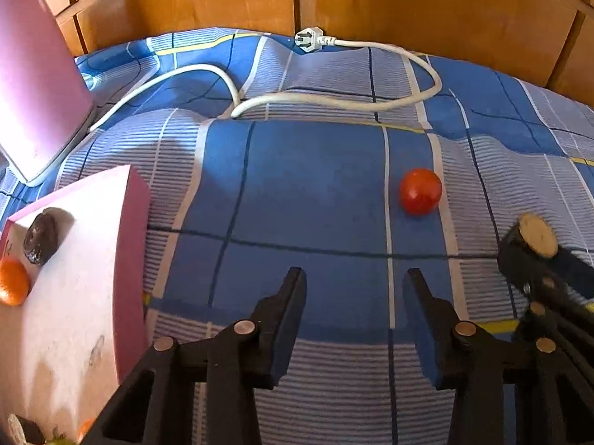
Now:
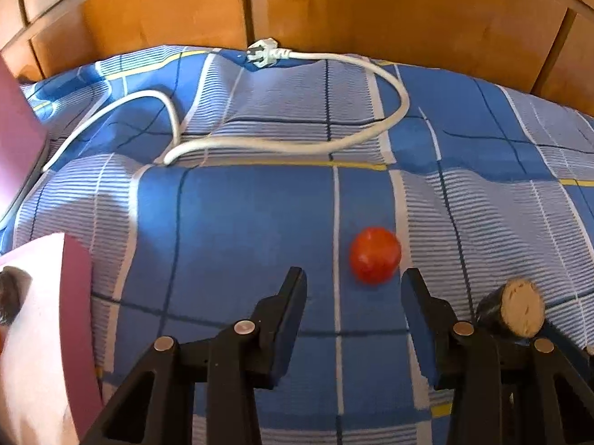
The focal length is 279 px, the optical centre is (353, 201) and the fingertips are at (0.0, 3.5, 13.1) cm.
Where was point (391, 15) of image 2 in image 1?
[423, 12]
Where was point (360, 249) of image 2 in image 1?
[409, 185]
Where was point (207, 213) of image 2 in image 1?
[271, 157]
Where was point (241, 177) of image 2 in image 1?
[301, 130]
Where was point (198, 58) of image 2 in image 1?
[251, 39]
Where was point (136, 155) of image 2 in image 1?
[199, 111]
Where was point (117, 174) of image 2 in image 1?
[184, 123]
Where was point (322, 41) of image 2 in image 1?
[364, 32]
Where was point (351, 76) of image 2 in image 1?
[391, 61]
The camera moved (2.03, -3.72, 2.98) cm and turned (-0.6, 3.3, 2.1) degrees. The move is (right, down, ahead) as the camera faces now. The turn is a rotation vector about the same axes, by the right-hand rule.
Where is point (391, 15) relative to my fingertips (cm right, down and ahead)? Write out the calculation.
Same point in image 1: (423, 12)
Lens distortion: too large to triangulate
Depth: about 24.6 cm
Right of the camera: about 4.0 cm
Down from the camera: about -19.8 cm
From the fingertips = (right, down, depth) - fingertips = (4.0, -19.8, 24.6) - (0.0, 3.5, 13.1) = (4.0, -23.3, 11.5) cm
Between the fingers? no
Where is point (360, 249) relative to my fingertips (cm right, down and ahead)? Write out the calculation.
Same point in image 1: (409, 185)
Lens distortion: small
Corrected for the turn = (409, 185) rotated by (0.6, -3.3, -2.1) degrees = (392, 181)
Parallax in y = 181 - 249 = -68 px
Pixels from centre = 181 - 201 = -20 px
Depth = (focal length * move down - pixels from centre * move ahead) / parallax = (279 * (-3.72) - (-20) * 2.98) / (-68) = (-1037.88 - (-59.6)) / (-68) = -978.28 / (-68) = 14.4 cm
Right of the camera = (x - centre x) * depth / focal length = (360 - 353) * 14.4 / 279 = 0.4 cm
Down from the camera = (y - centre y) * depth / focal length = (249 - 201) * 14.4 / 279 = 2.5 cm
From the fingertips = (right, down, depth) - fingertips = (0.4, 2.5, 14.4) - (0.0, 3.5, 13.1) = (0.4, -1.0, 1.3) cm
Between the fingers? no
